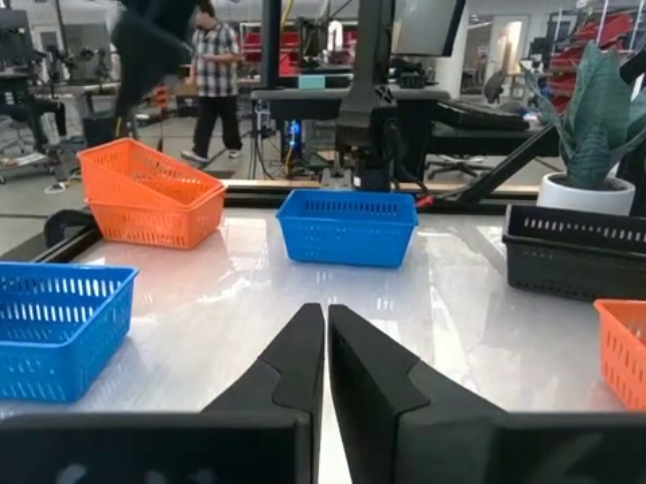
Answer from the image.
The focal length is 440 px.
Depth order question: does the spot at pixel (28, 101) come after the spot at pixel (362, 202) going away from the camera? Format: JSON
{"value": true}

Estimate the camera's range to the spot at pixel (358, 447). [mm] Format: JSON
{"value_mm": 76}

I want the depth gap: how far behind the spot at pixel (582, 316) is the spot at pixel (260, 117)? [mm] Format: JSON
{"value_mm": 809}

